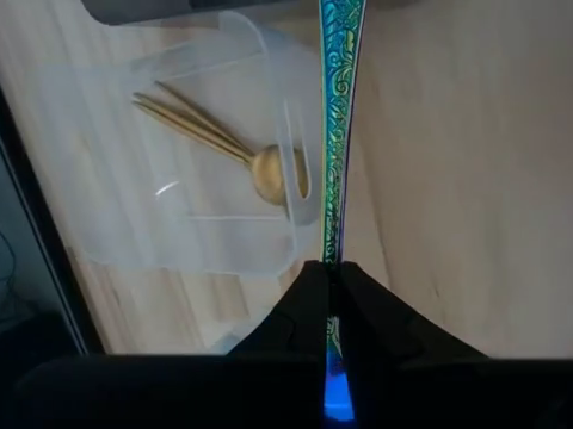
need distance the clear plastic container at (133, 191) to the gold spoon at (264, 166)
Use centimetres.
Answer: 16.4 centimeters
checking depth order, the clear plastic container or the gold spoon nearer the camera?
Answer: the gold spoon
